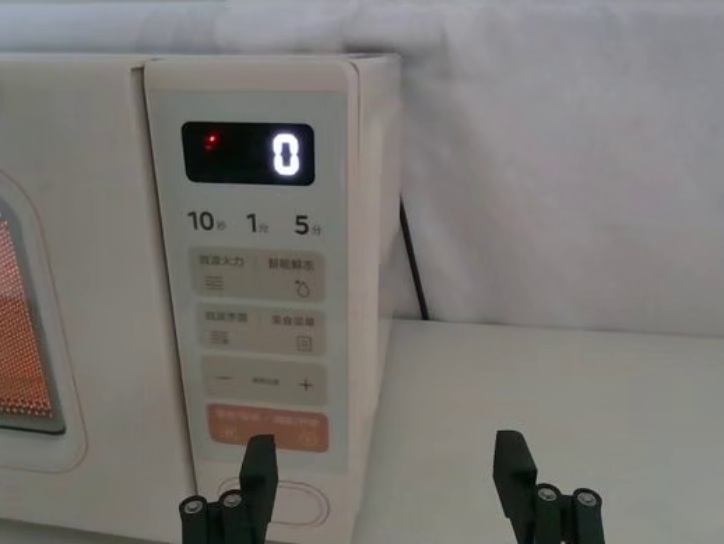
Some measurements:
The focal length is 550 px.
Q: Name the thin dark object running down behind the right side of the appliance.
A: It is a black cord.
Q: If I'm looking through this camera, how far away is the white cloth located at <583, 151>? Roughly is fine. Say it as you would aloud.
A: four hundred seventy-four millimetres
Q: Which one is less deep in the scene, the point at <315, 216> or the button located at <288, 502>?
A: the point at <315, 216>
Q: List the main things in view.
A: Microwave, black cord, white surface, pale backdrop, black gripper fingers.
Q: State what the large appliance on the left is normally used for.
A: It is normally used for heating or cooking food.
